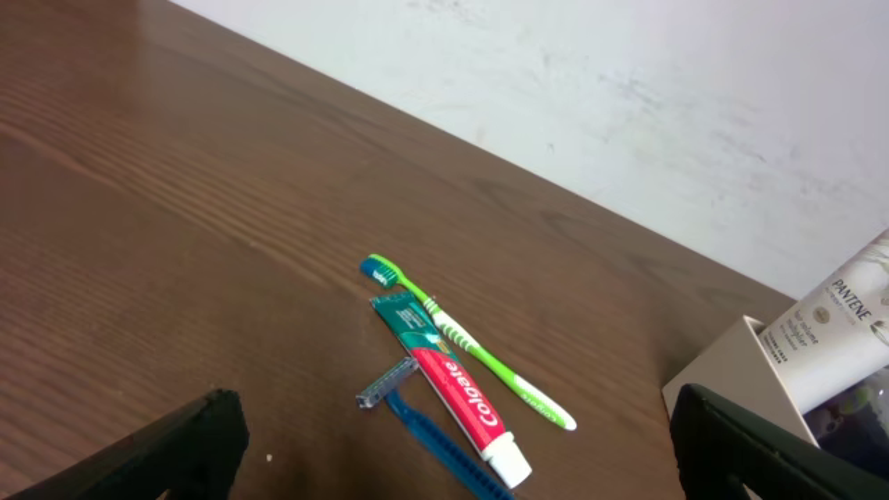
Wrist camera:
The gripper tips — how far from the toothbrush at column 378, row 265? That's about 24.4 cm.
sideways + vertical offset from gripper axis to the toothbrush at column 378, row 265 The gripper should go 5.1 cm left and 8.4 cm down.
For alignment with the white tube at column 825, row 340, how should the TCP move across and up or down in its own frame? To line the gripper up with the white tube at column 825, row 340 in its own frame, it should move 21.7 cm right and 8.6 cm down.
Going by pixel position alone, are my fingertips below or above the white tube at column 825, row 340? In the image, the fingertips are below the white tube at column 825, row 340.
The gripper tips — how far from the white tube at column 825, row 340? That's about 27.1 cm.
